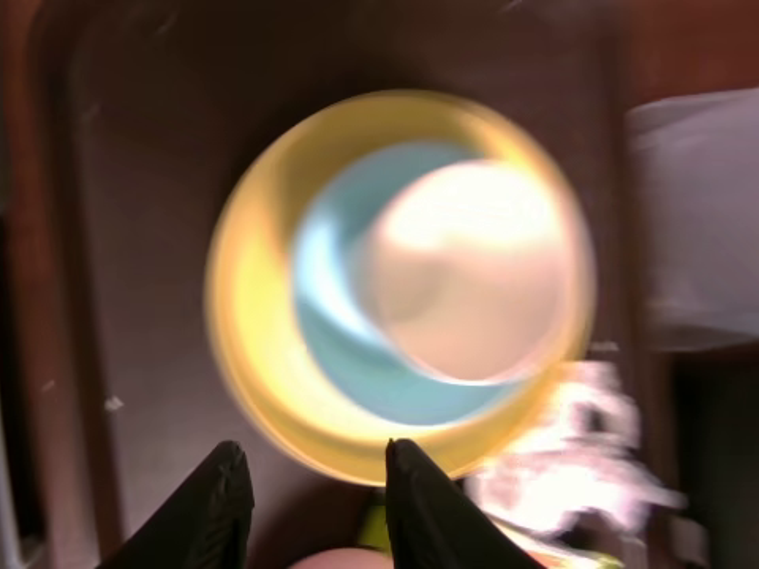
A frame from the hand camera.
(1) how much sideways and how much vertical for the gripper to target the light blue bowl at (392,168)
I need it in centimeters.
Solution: right: 3.7 / up: 1.8
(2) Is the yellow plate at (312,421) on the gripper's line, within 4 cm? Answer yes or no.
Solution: no
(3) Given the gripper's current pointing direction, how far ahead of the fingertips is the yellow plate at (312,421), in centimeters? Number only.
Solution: 12.0
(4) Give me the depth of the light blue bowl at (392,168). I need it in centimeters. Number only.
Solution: 23.2
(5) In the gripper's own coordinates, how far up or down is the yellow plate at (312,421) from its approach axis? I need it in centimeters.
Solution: down: 9.3
